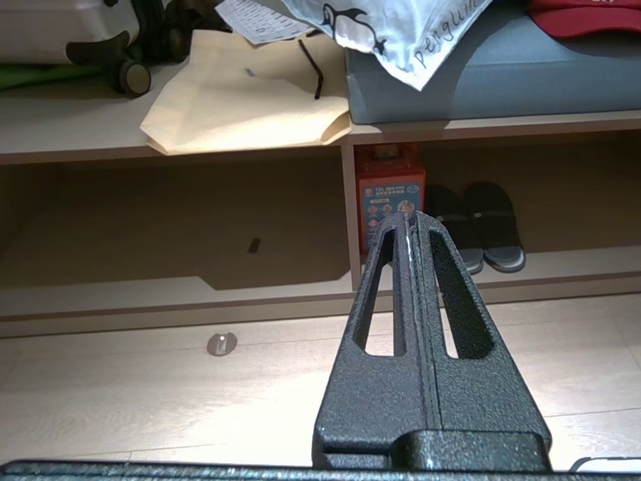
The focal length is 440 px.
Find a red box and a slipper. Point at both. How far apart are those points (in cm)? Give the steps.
Red box: pixel (389, 169), depth ≈ 85.0 cm
Slipper: pixel (487, 201), depth ≈ 102.1 cm
Gap in the image plane ≈ 24.1 cm
Depth gap = 102.1 - 85.0 = 17.1 cm
Total distance = sqrt(gap in the image plane^2 + depth gap^2) = sqrt(24.1^2 + 17.1^2) = 29.6 cm
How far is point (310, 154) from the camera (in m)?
1.19
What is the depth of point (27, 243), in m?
1.00
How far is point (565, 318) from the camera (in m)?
0.92
